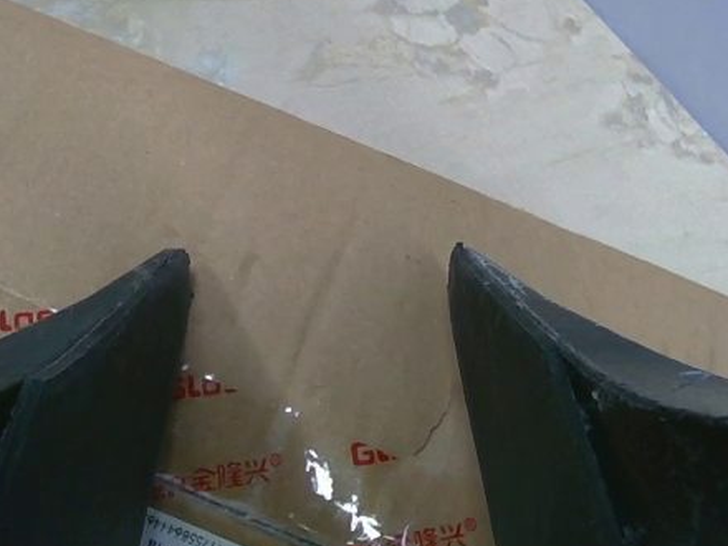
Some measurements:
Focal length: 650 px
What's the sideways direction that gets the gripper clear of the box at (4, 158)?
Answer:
right
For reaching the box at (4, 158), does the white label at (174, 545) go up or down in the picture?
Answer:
up
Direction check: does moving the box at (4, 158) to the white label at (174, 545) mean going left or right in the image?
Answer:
right
